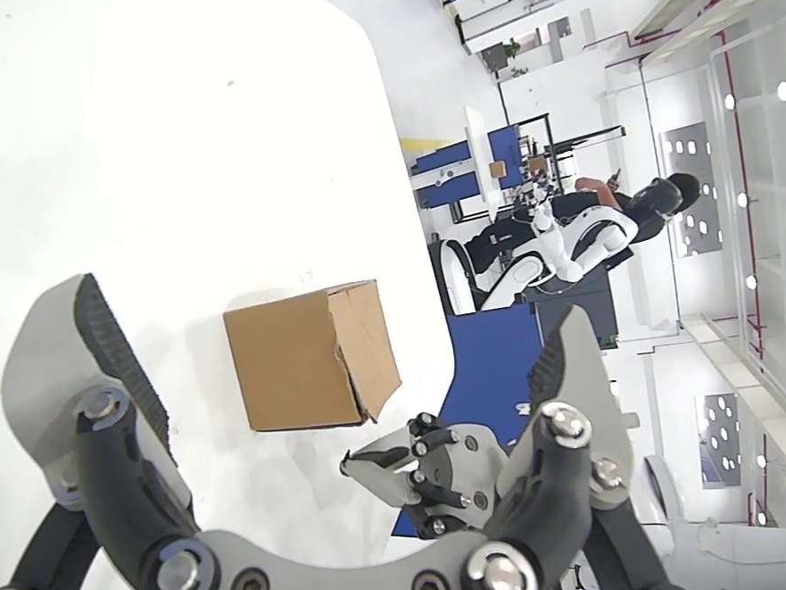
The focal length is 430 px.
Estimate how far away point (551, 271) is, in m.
2.412
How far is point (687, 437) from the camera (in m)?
5.719
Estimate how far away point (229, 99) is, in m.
0.332
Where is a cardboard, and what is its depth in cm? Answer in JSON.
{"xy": [316, 355], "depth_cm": 25.7}
